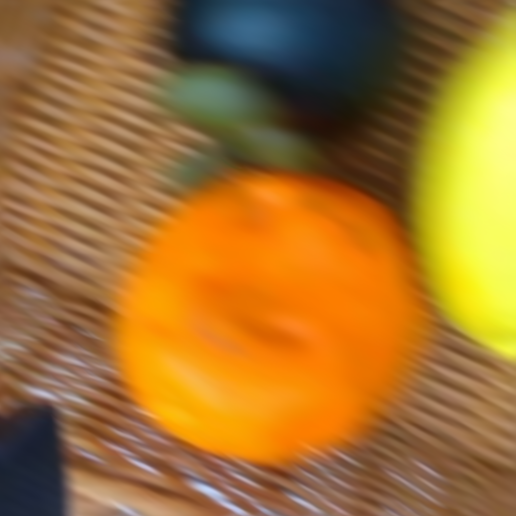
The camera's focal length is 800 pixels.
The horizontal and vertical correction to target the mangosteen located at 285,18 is 0.011 m left and 0.048 m up.
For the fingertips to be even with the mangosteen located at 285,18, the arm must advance 0.096 m.
